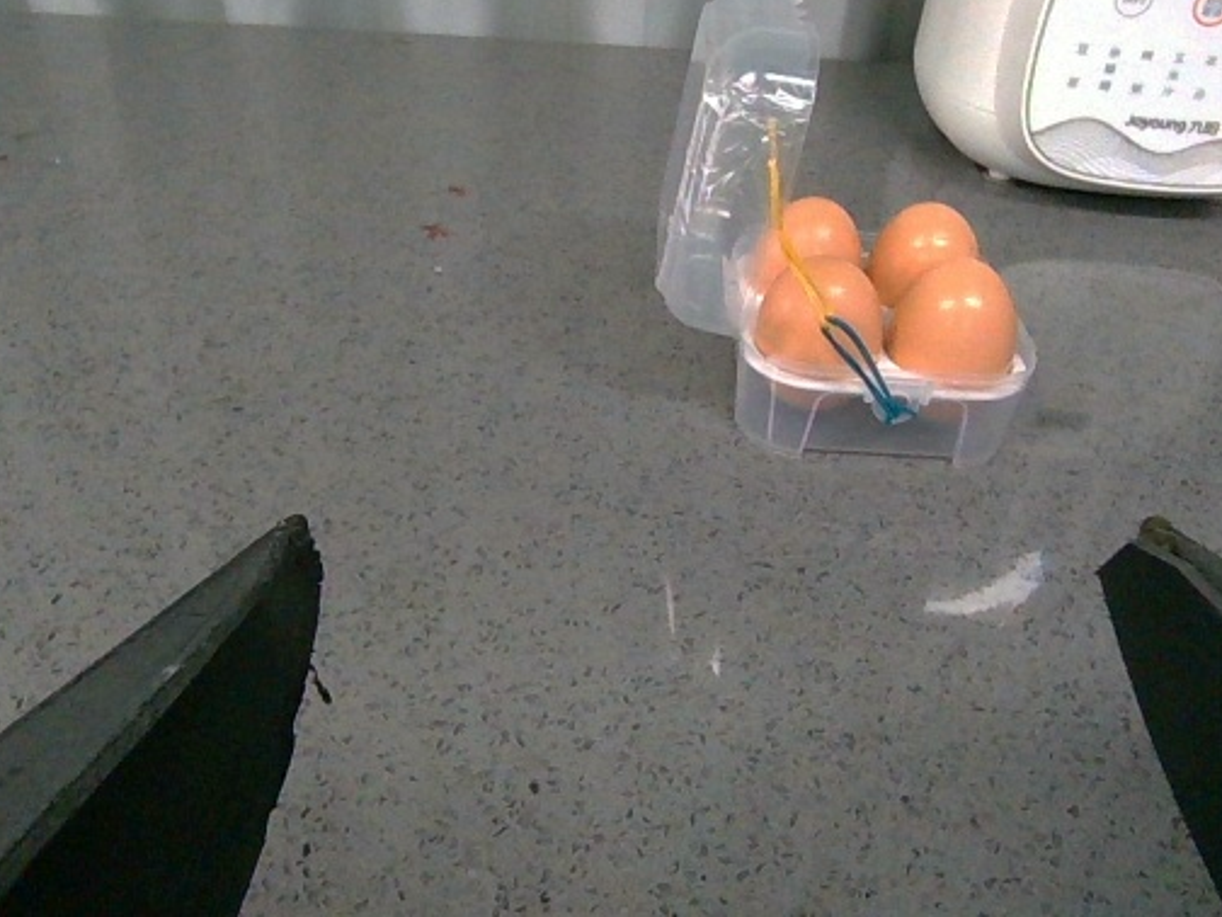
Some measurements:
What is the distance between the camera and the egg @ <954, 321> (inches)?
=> Roughly 12.3 in.
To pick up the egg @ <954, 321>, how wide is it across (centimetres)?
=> Roughly 4.0 cm.
